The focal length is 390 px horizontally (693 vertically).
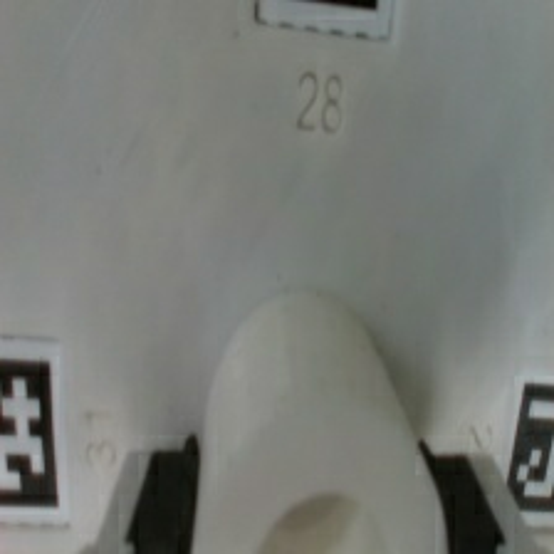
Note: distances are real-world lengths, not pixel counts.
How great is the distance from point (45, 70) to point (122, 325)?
3.1cm

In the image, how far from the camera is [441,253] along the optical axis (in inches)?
3.30

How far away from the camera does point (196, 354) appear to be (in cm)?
8.4

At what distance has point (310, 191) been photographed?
80mm

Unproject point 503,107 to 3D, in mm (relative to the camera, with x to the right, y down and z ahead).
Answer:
(45, -19, 79)

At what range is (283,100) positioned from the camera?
0.250ft

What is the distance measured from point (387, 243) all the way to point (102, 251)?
59 mm

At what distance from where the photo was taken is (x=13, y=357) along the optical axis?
3.22 inches

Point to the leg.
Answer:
[302,396]

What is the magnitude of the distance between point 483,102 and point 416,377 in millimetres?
35

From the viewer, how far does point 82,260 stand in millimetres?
79

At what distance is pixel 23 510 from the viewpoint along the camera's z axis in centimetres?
8.8

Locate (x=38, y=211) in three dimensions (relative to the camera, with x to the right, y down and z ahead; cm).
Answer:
(-4.8, -0.7, 7.7)

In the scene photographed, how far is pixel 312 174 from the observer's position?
0.08 metres

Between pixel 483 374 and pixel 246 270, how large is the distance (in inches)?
2.19
